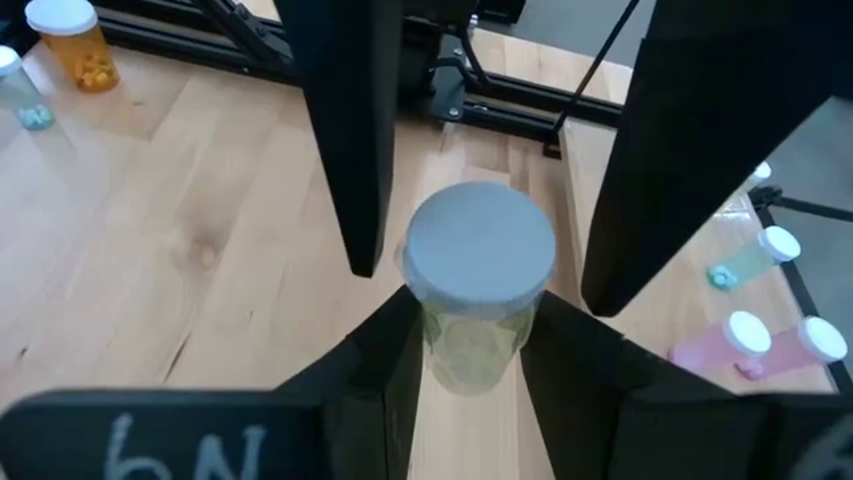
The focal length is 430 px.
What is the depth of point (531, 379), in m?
0.094
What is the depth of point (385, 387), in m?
0.064
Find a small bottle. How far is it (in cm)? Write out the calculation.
Pixel: (775, 248)
Opposite edges: (745, 244), (760, 274)
Apparent size = sqrt((760 - 745)**2 + (274 - 244)**2) = 34 px
Actual size ~ 2.5 cm
Depth = focal length * actual size / apparent size = 430 * 2.5 / 34 = 31.6 cm
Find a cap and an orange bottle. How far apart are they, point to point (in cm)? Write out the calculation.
Cap: at (481, 247), depth ~ 7.7 cm
Orange bottle: at (75, 39), depth ~ 34.8 cm
Gap in the image plane ~ 33.8 cm
Depth gap = 34.8 - 7.7 = 27.1 cm
Straight-line distance = sqrt(gap in the image plane**2 + depth gap**2) = sqrt(33.8**2 + 27.1**2) = 43.3 cm
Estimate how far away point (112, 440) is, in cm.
3.6
